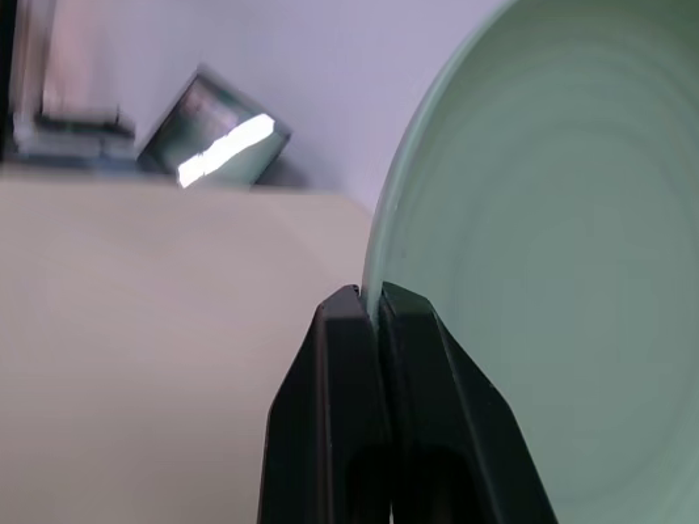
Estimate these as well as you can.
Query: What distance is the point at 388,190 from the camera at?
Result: 9.2cm
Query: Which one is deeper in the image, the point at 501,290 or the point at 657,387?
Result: the point at 657,387
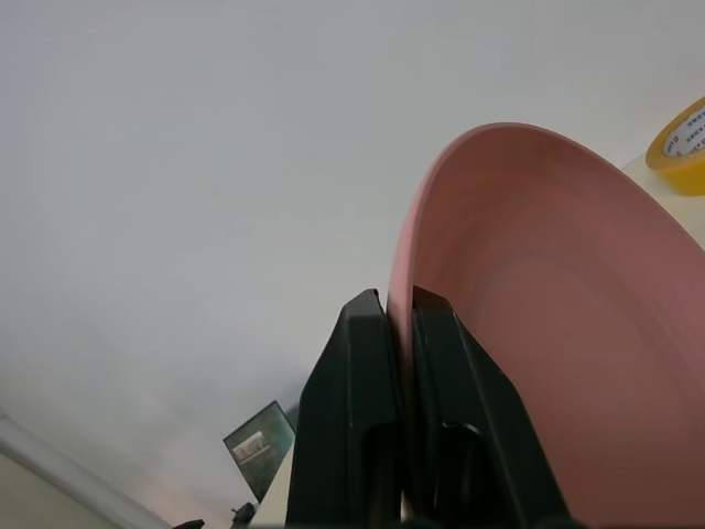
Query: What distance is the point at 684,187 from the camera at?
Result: 40.3cm
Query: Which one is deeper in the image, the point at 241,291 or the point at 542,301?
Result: the point at 241,291
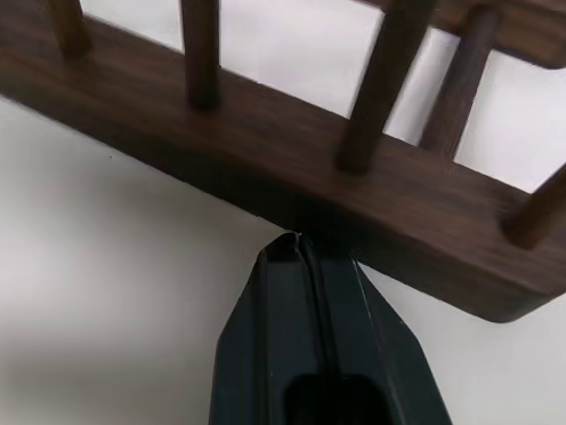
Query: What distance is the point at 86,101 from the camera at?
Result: 10.2cm
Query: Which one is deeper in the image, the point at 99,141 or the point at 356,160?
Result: the point at 99,141
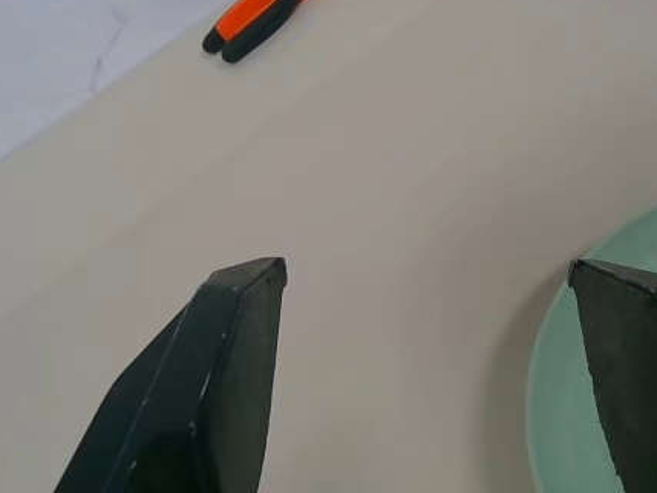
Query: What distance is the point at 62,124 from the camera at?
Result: 49.7cm
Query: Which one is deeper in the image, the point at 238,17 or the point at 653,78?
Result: the point at 238,17
